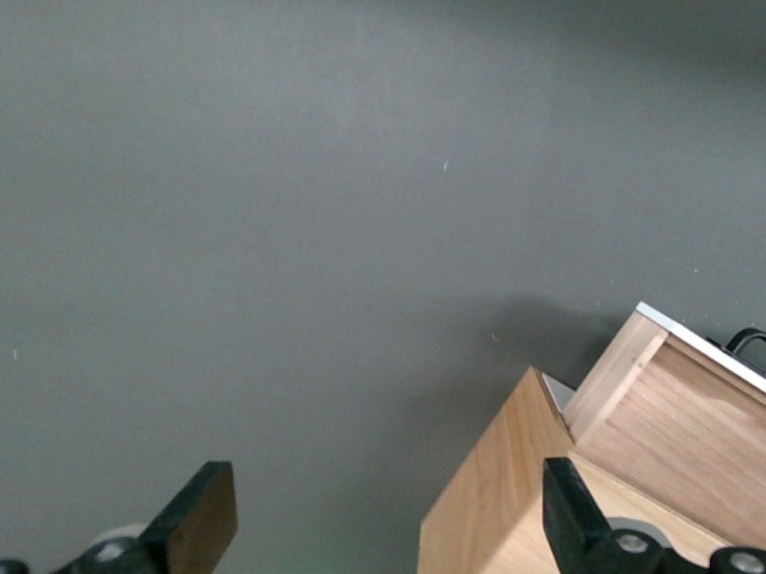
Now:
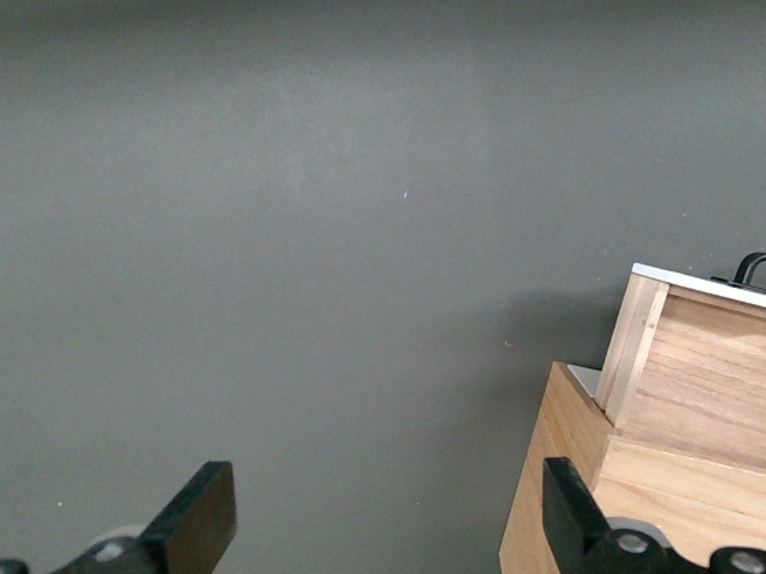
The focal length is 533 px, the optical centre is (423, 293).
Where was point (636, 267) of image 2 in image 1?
[641, 306]
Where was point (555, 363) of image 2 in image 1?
[532, 368]
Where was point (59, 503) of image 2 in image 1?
[15, 354]
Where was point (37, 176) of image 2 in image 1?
[86, 25]
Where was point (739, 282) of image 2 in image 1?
[730, 351]
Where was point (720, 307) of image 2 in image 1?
[704, 367]
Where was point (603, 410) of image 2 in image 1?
[568, 426]
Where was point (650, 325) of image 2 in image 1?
[638, 364]
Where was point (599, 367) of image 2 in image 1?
[573, 386]
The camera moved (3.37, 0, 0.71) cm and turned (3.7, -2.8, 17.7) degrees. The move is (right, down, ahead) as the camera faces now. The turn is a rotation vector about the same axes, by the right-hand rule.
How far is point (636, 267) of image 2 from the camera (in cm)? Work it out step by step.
In image 1: (641, 306)
Lens distortion: small
With the camera's turn undone = (641, 306) rotated by (-3.7, 2.8, -17.7) degrees = (670, 268)
Disparity in x = 670 - 636 = 34 px
Pixels from centre = 670 - 423 = 247 px
Depth = (focal length * move right - pixels from centre * move ahead) / disparity = (533 * 3.37 - 247 * 0.71) / 34 = (1796.21 - 175.37) / 34 = 1620.84 / 34 = 47.7 cm
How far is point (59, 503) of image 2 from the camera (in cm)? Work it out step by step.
In image 1: (15, 354)
Lens distortion: small
With the camera's turn undone = (15, 354) rotated by (-3.7, 2.8, -17.7) degrees = (90, 502)
Disparity in x = 90 - 59 = 31 px
Pixels from centre = 90 - 423 = -333 px
Depth = (focal length * move right - pixels from centre * move ahead) / disparity = (533 * 3.37 - (-333) * 0.71) / 31 = (1796.21 - (-236.43)) / 31 = 2032.64 / 31 = 65.6 cm
